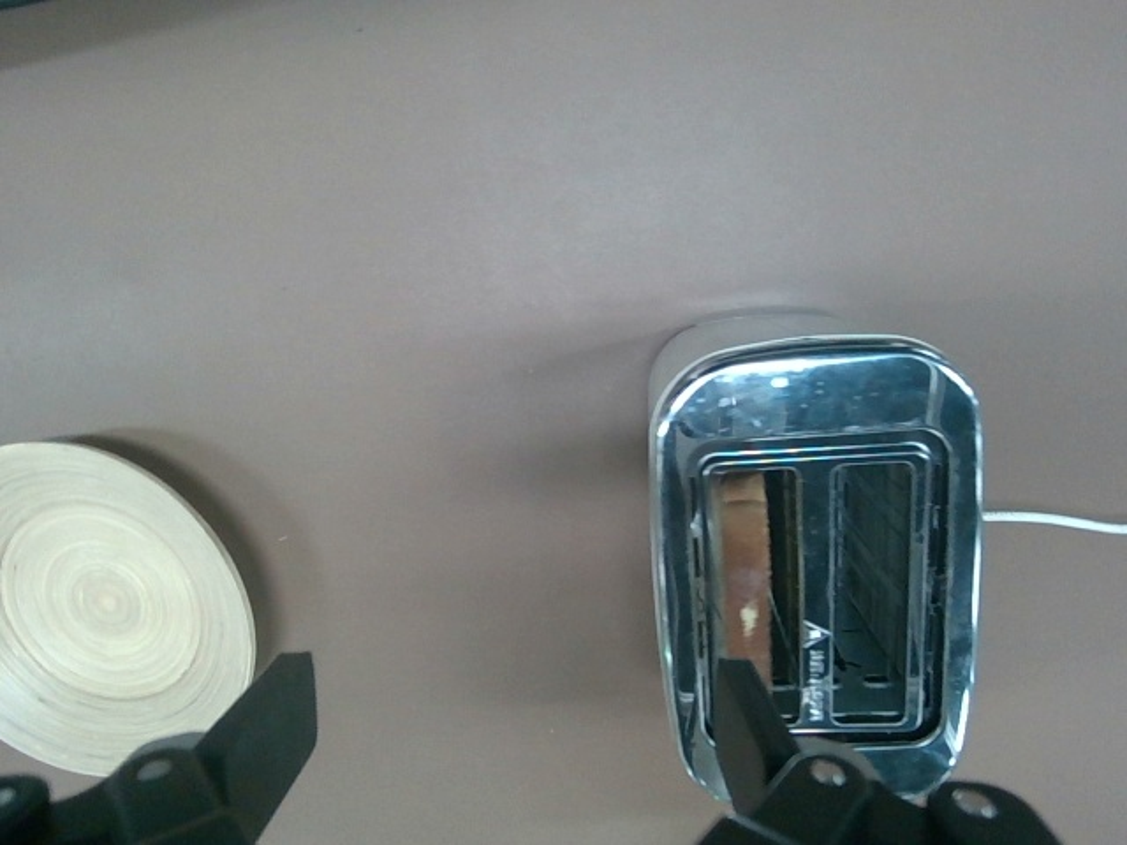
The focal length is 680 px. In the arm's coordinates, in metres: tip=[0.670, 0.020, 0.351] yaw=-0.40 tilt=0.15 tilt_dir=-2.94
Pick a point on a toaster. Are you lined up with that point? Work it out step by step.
Toaster: pixel (816, 569)
Going straight down, the gripper lands at: (606, 410)
Error right in the picture ≈ 0.111 m
Error up in the picture ≈ -0.045 m
Picture right, in the arm's axes = (cos(yaw), sin(yaw)) = (cos(-0.40), sin(-0.40)) = (0.921, -0.389)
Picture up, in the arm's axes = (-sin(yaw), cos(yaw)) = (0.389, 0.921)
Move = error right × picture right + error up × picture up = 0.111 × (0.921, -0.389) + (-0.045) × (0.389, 0.921) = (0.085, -0.085) m
Target = tip + move = (0.670, 0.020) + (0.085, -0.085) = (0.755, -0.065) m
Length of the move = √(0.085² + (-0.085)²) = 0.120 m
Lined up (within 0.02 m)? 0.120 ≥ 0.02, so no
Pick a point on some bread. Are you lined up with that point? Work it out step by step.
Bread: pixel (747, 574)
Going straight down, the gripper lands at: (606, 410)
Error right in the picture ≈ 0.079 m
Error up in the picture ≈ -0.048 m
Picture right, in the arm's axes = (cos(yaw), sin(yaw)) = (cos(-0.40), sin(-0.40)) = (0.921, -0.389)
Picture up, in the arm's axes = (-sin(yaw), cos(yaw)) = (0.389, 0.921)
Move = error right × picture right + error up × picture up = 0.079 × (0.921, -0.389) + (-0.048) × (0.389, 0.921) = (0.054, -0.075) m
Target = tip + move = (0.670, 0.020) + (0.054, -0.075) = (0.724, -0.055) m
Length of the move = √(0.054² + (-0.075)²) = 0.092 m
Lined up (within 0.02 m)? 0.092 ≥ 0.02, so no
